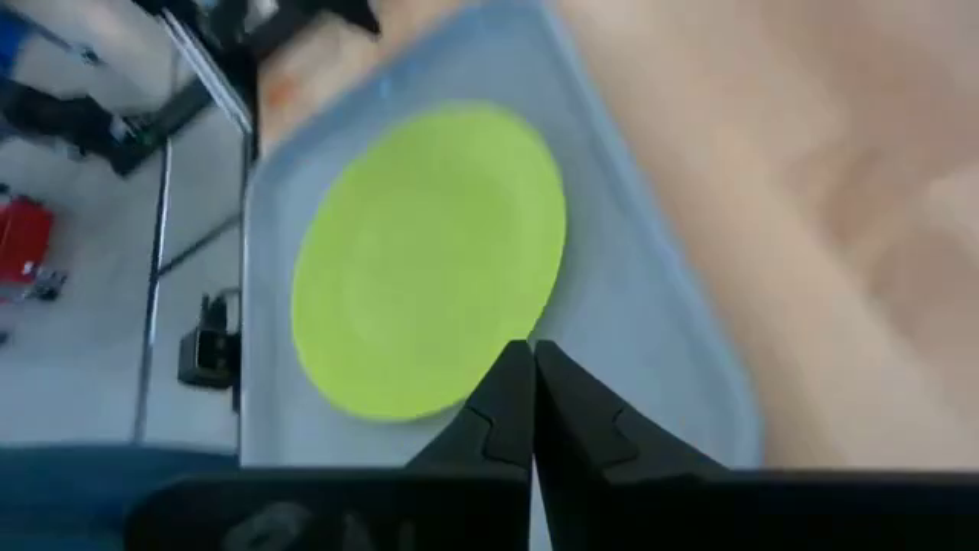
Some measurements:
<question>Are my finger tips less than 700 mm off from the plate at <429, 251>? Return a boolean.</question>
<answer>true</answer>
